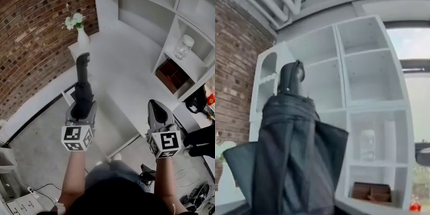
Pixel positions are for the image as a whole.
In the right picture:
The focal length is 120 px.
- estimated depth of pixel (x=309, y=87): 100.0 centimetres
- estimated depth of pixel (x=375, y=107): 56.7 centimetres
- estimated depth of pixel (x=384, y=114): 60.0 centimetres
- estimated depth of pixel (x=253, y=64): 105.6 centimetres
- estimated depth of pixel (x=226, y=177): 43.9 centimetres
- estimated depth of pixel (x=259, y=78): 88.3 centimetres
